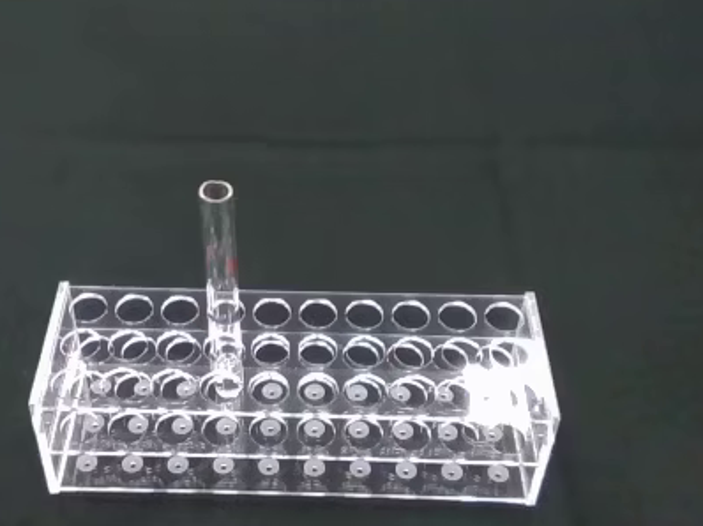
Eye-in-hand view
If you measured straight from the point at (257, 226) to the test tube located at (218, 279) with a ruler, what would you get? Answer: 6.9 inches
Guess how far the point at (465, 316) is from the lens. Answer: 22.8 inches
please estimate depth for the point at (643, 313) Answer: 26.4 inches
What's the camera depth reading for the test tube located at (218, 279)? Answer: 21.0 inches
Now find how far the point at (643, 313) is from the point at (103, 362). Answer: 12.8 inches
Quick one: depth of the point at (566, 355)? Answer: 25.3 inches
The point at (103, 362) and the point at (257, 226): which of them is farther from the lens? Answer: the point at (257, 226)
